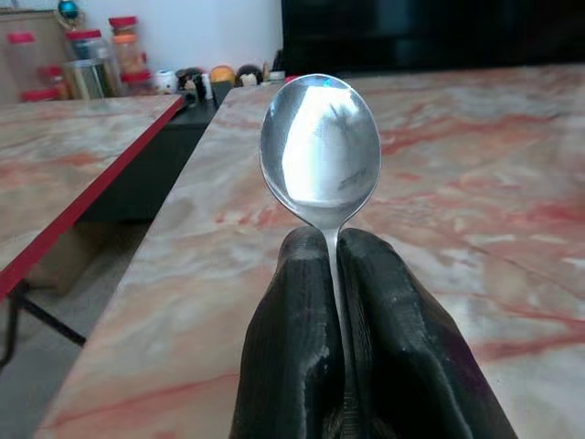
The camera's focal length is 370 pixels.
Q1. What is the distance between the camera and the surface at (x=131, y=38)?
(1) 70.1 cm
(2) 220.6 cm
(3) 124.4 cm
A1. 3

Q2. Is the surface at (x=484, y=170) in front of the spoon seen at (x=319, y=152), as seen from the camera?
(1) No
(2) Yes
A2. 1

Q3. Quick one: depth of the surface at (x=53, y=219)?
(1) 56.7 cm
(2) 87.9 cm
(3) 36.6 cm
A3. 3

